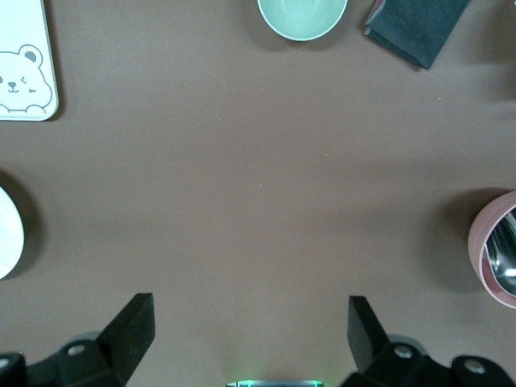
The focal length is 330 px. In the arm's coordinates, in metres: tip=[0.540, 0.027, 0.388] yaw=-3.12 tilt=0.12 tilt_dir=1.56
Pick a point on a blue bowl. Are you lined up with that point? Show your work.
Blue bowl: pixel (301, 6)
Going straight down, the gripper lands at: (267, 162)
Error right in the picture ≈ 0.054 m
Error up in the picture ≈ 0.232 m
Picture right, in the arm's axes = (cos(yaw), sin(yaw)) = (cos(-3.12), sin(-3.12)) = (-1.000, -0.022)
Picture up, in the arm's axes = (-sin(yaw), cos(yaw)) = (0.022, -1.000)
Move = error right · picture right + error up · picture up = 0.054 · (-1.000, -0.022) + 0.232 · (0.022, -1.000) = (-0.049, -0.233) m
New position = tip + move = (0.540, 0.027) + (-0.049, -0.233) = (0.491, -0.206) m
Distance to move = √((-0.049)² + (-0.233)²) = 0.238 m
Lined up (within 0.02 m)? 0.238 ≥ 0.02, so no
